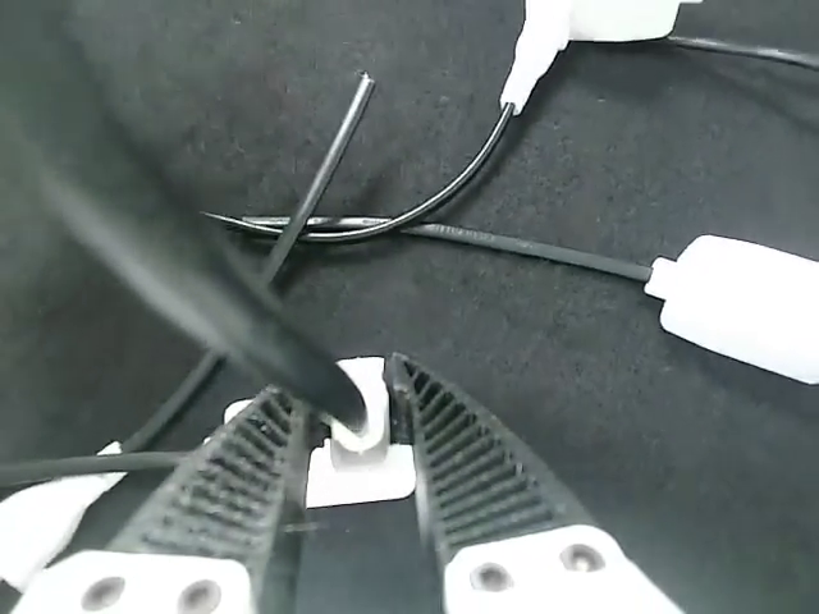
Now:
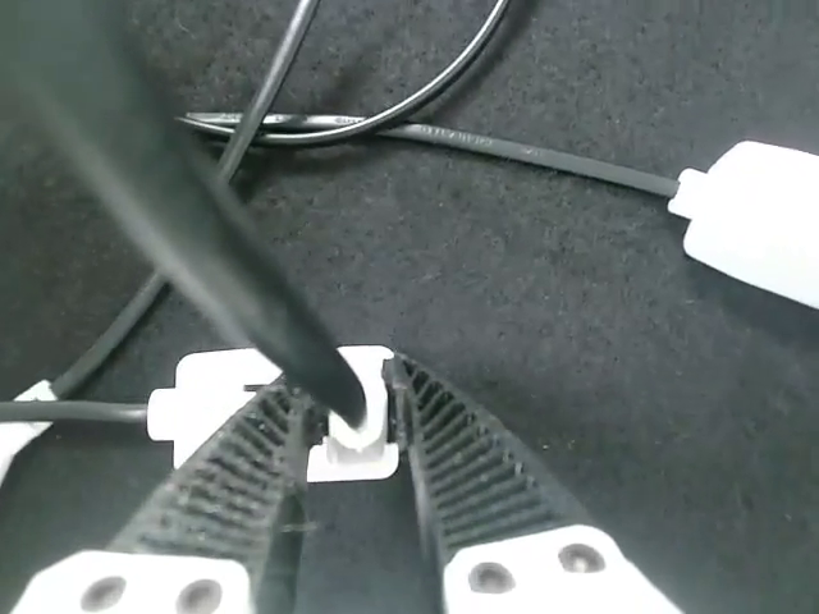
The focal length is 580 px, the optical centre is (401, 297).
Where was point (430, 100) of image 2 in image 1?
[442, 204]
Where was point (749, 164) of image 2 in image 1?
[710, 254]
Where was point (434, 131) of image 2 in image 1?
[446, 229]
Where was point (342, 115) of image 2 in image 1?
[369, 217]
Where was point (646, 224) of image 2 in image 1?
[628, 304]
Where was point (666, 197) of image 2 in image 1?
[642, 281]
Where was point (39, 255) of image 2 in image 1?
[116, 334]
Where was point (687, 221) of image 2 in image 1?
[662, 301]
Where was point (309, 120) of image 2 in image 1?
[342, 222]
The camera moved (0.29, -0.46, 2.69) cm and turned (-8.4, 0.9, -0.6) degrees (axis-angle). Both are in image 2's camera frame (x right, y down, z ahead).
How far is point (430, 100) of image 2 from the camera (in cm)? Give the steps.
Match in image 1: (442, 204)
Lens distortion: small
With the camera's turn undone = (442, 204) rotated by (8.4, -0.9, 0.6) degrees = (436, 115)
Shift in y = 115 − 100 = 15 px
Pixels from centre = 115 − 297 = -182 px
Depth = (focal length × move down − pixels from centre × move ahead) / shift = (580 × (-0.46) − (-182) × 2.69) / 15 = (-266.8 − (-489.58)) / 15 = 222.78 / 15 = 14.9 cm
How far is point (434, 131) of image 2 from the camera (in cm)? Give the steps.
Match in image 1: (446, 229)
Lens distortion: small
With the camera's turn undone = (446, 229) rotated by (8.4, -0.9, 0.6) degrees = (439, 141)
Shift in y = 141 − 131 = 10 px
Pixels from centre = 141 − 297 = -156 px
Depth = (focal length × move down − pixels from centre × move ahead) / shift = (580 × (-0.46) − (-156) × 2.69) / 10 = (-266.8 − (-419.64)) / 10 = 152.84 / 10 = 15.3 cm
